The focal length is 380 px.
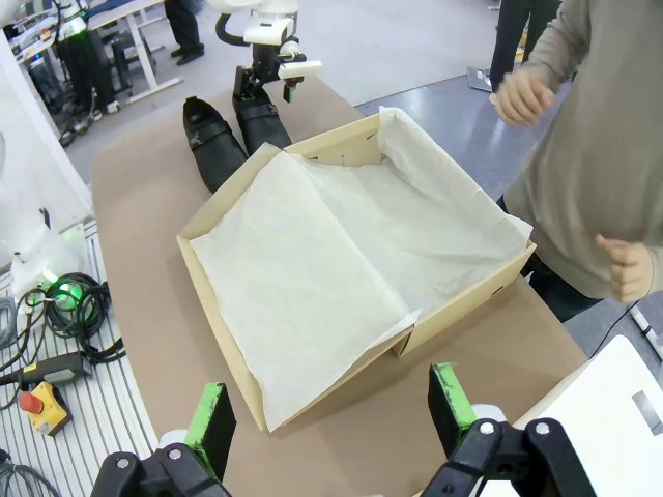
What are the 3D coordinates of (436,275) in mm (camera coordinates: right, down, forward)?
(149, 21, 494)

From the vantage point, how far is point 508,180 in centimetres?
162.1

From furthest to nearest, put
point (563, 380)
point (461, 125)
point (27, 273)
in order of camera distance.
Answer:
point (461, 125)
point (27, 273)
point (563, 380)

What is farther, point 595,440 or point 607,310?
point 607,310

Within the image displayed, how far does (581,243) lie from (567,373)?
19.5 cm

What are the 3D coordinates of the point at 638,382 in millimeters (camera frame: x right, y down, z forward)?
(326, 127, 280)

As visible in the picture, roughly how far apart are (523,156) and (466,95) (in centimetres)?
56.8

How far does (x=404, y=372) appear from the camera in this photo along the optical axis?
46.4 centimetres

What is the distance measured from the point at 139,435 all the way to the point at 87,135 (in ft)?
7.991

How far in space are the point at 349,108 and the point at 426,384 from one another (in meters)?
0.567

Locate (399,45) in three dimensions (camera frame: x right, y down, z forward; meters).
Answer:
(0.510, -1.497, 2.305)

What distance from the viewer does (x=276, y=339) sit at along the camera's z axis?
1.519 ft

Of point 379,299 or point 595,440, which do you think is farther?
point 379,299

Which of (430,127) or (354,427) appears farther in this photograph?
(430,127)

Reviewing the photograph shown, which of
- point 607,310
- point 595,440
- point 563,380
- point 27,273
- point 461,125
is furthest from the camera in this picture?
point 461,125

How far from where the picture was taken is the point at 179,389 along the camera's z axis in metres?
0.499

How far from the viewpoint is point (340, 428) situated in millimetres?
442

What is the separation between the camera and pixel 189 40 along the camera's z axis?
2326mm

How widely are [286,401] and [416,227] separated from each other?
0.289m

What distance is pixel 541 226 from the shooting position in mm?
543

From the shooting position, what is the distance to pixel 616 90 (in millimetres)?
321

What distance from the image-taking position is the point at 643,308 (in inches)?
45.72

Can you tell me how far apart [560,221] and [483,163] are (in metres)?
1.332
